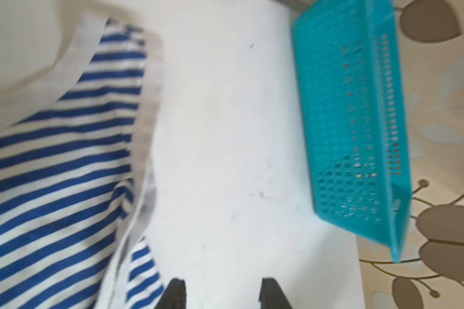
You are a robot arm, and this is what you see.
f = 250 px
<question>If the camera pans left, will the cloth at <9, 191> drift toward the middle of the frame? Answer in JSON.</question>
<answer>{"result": "yes"}</answer>
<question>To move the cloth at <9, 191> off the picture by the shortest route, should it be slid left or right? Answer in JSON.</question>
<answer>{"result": "left"}</answer>
